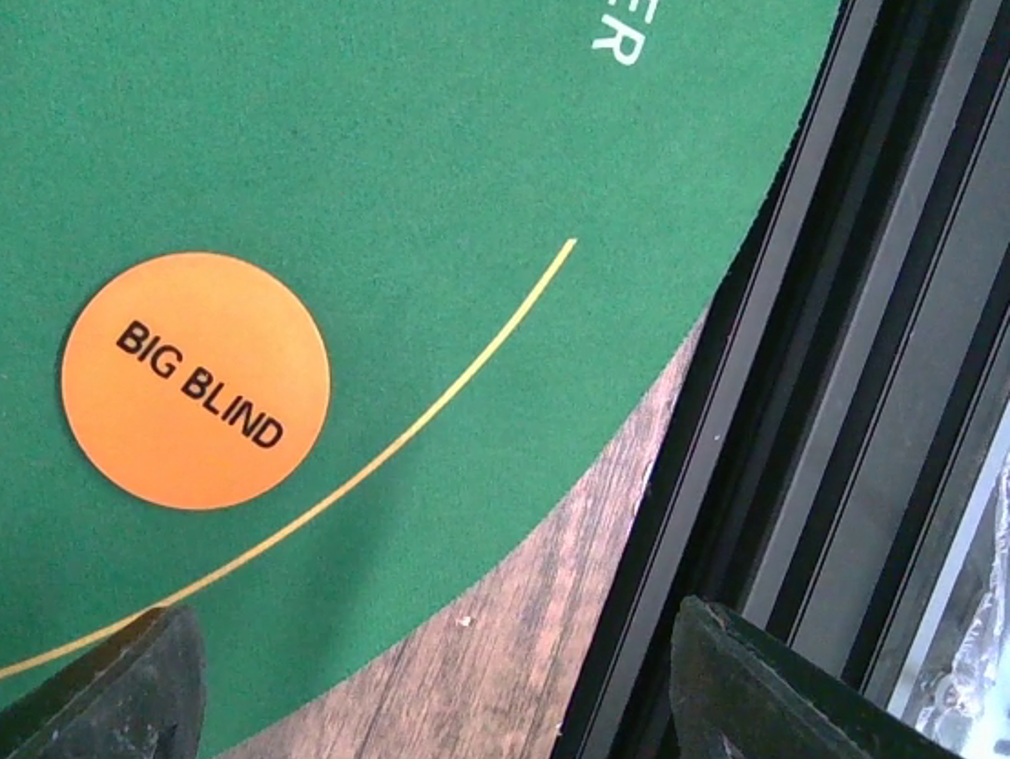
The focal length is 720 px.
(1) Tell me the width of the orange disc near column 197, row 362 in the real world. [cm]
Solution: Around 4.8 cm.
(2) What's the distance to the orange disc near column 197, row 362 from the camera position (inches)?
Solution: Around 5.3 in.
